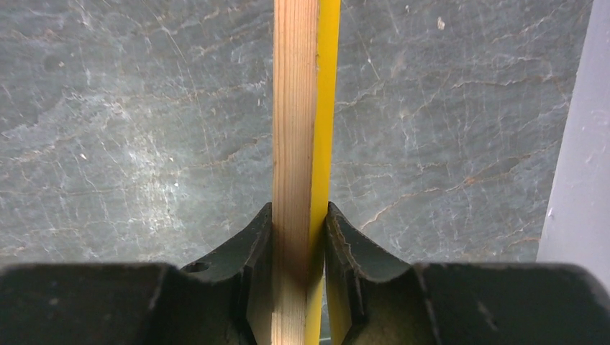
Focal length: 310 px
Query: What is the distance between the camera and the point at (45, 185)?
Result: Its depth is about 269 mm.
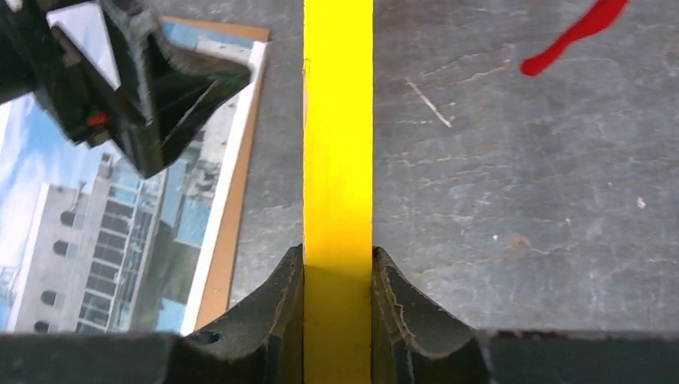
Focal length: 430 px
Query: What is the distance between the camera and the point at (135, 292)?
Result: Its depth is about 483 mm.
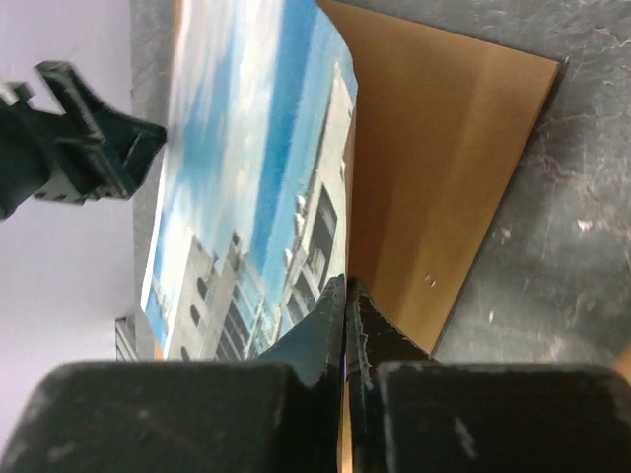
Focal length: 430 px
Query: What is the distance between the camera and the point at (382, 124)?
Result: Its depth is about 186 mm.
